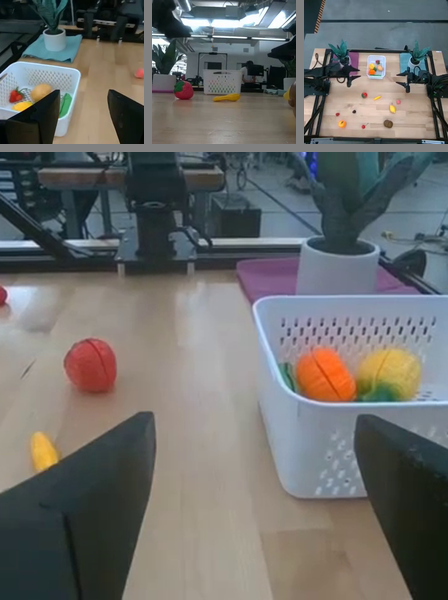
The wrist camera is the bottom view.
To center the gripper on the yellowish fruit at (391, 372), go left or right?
right

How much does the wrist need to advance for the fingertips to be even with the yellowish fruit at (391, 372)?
0.202 m

